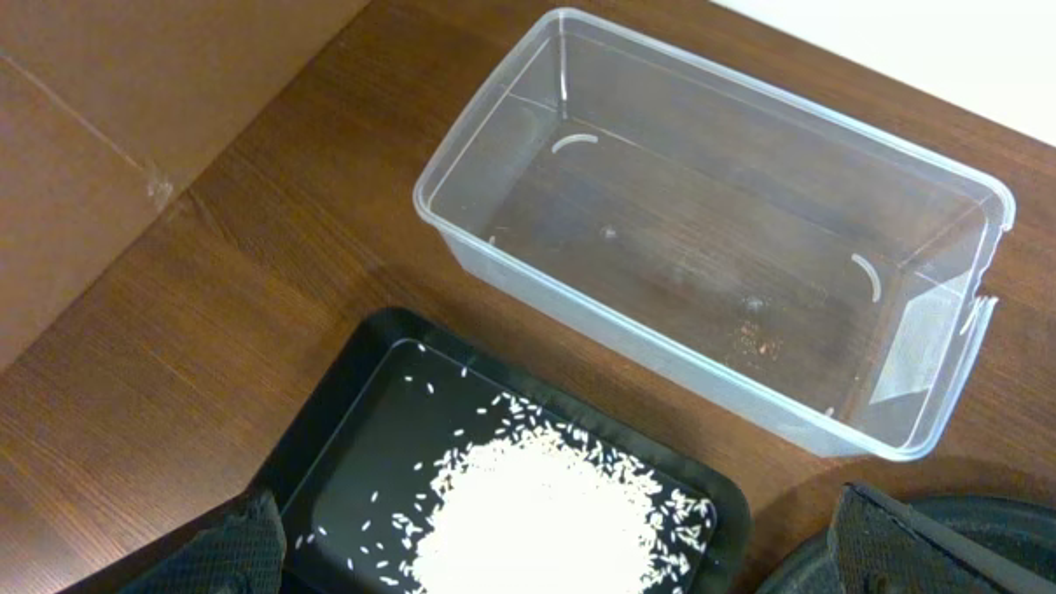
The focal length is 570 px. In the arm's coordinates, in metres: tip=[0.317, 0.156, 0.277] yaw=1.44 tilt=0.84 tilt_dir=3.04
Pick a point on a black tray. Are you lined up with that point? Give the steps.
Black tray: pixel (347, 453)
Spot straight below the gripper: (571, 537)
Gap right in the image ≈ -0.152 m
Gap up in the image ≈ 0.052 m
Image right, in the arm's axes = (cos(yaw), sin(yaw)) = (cos(1.44), sin(1.44)) = (0.130, 0.991)
Image up, in the arm's axes = (-sin(yaw), cos(yaw)) = (-0.991, 0.130)
Move = gap right × image right + gap up × image up = -0.152 × (0.130, 0.991) + 0.052 × (-0.991, 0.130) = (-0.071, -0.144) m
Goal = tip + move = (0.317, 0.156) + (-0.071, -0.144) = (0.246, 0.012) m
Length of the move = √((-0.071)² + (-0.144)²) = 0.161 m
Lined up (within 0.02 m)? 0.161 ≥ 0.02, so no
